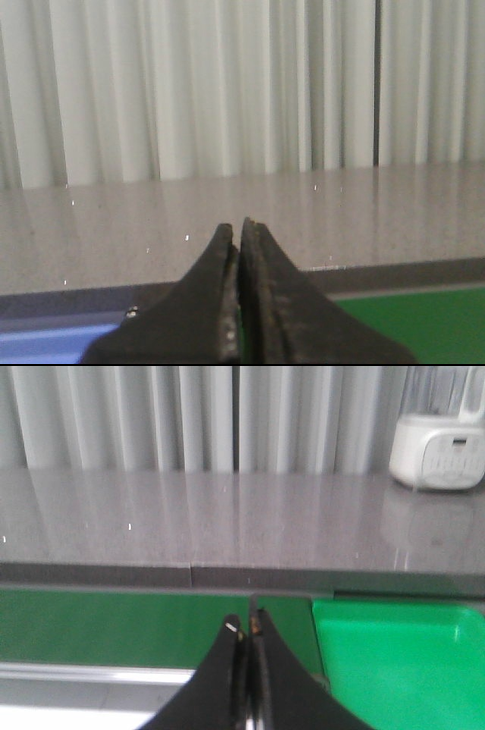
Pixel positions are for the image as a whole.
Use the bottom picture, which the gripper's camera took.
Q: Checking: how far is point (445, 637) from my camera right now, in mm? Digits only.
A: 563
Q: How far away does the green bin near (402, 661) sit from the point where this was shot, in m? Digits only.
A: 0.516
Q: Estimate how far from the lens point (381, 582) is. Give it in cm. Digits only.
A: 56.4
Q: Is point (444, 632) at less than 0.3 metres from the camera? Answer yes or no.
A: no
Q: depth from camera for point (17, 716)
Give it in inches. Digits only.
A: 17.3
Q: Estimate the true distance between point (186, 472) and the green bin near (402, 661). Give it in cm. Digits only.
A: 82.2
